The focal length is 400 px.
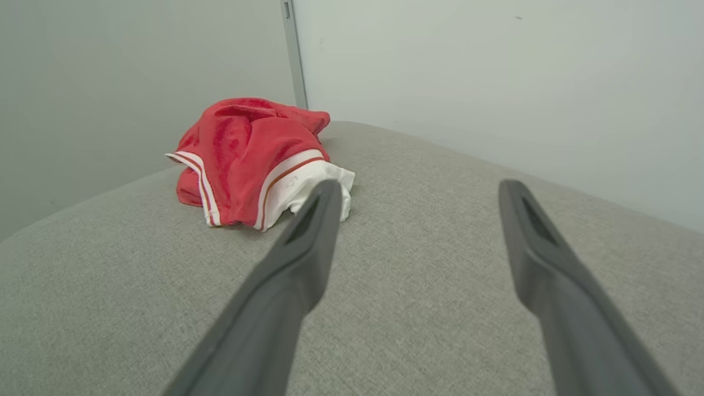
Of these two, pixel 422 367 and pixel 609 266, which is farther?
pixel 609 266

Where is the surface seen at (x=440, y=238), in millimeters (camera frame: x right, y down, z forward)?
(77, 35, 343)

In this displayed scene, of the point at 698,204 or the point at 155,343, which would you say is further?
the point at 698,204

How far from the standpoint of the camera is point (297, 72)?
1028mm

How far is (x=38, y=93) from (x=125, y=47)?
159mm

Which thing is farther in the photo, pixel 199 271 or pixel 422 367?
pixel 199 271

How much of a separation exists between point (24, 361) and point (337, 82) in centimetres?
75.8

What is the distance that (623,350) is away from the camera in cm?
5.8

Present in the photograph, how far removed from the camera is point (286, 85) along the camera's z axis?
3.378ft

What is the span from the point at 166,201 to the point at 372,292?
0.912 ft

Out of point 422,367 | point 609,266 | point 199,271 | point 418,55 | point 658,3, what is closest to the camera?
point 422,367

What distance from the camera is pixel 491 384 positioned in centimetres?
22.5

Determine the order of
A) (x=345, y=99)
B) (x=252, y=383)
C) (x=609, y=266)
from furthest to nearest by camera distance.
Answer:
(x=345, y=99)
(x=609, y=266)
(x=252, y=383)

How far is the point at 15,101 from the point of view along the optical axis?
0.723m

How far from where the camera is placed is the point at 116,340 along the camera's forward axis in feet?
1.008

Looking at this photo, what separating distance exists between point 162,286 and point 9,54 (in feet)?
2.010

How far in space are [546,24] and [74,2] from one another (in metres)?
0.775

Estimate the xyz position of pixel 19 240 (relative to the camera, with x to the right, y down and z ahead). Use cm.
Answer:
(-34.0, 4.3, 45.9)

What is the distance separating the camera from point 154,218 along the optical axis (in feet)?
1.428

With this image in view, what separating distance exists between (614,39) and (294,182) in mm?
432

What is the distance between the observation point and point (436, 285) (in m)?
0.295

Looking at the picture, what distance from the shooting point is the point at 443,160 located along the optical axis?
500mm

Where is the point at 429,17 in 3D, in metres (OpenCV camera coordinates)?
(0.134, -0.315, 0.661)
